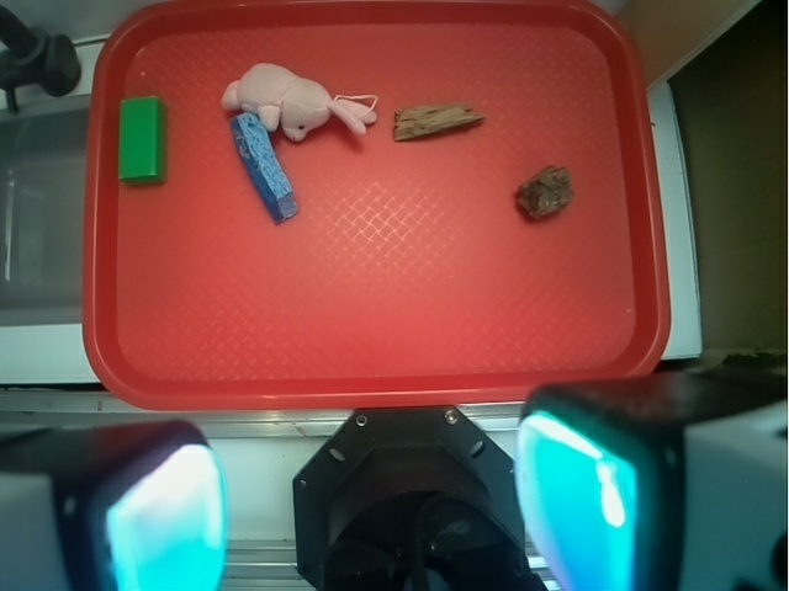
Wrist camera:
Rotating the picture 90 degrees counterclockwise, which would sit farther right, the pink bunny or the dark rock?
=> the dark rock
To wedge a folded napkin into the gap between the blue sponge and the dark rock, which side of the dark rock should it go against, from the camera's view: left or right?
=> left
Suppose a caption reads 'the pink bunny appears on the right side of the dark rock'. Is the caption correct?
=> no
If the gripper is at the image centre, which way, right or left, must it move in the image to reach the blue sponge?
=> left
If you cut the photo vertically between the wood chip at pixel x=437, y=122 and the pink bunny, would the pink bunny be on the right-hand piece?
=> no
